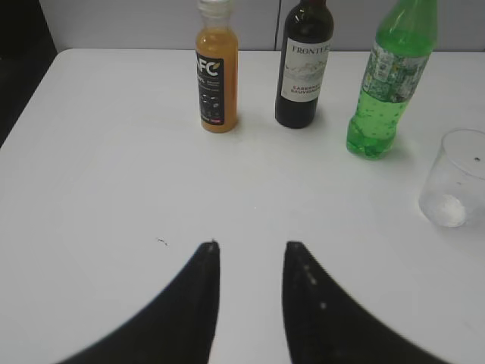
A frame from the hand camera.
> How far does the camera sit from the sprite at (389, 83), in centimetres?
Estimated at 41.4 cm.
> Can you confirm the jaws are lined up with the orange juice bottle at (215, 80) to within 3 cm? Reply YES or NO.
NO
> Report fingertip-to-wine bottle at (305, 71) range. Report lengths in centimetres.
About 39.3 cm.
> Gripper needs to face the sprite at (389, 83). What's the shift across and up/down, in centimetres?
Move 15.6 cm to the right and 2.0 cm up to align with the sprite at (389, 83).
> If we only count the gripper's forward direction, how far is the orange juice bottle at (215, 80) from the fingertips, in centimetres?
Close to 38.1 cm.
